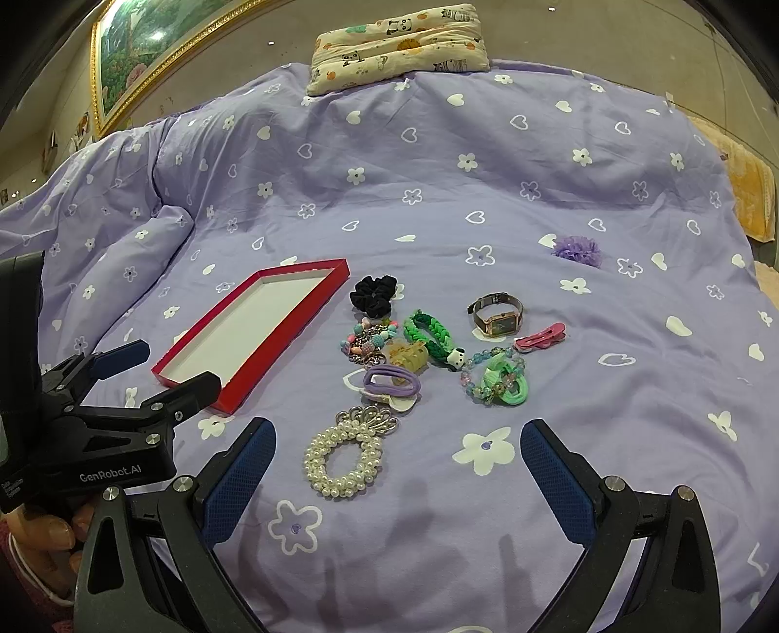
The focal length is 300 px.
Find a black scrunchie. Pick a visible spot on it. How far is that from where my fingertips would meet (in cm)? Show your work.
Where the fingertips would meet: at (398, 416), depth ≈ 12.9 cm
Black scrunchie: at (371, 295), depth ≈ 36.9 cm
Forward = object depth − fingertip depth = 36.9 − 12.9 = 24.0 cm
Right of the fingertips ≈ -3.1 cm
Down from the fingertips ≈ -8.4 cm
Distance = √(forward² + right² + down²) = √(24.0² + (-3.1)² + (-8.4)²) = 25.6 cm
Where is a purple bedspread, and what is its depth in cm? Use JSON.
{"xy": [447, 183], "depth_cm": 56.3}
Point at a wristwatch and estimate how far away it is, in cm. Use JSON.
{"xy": [501, 324], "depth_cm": 29.6}
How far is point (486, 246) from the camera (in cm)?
41.6
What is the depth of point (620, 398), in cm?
18.8
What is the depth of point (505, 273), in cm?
37.8
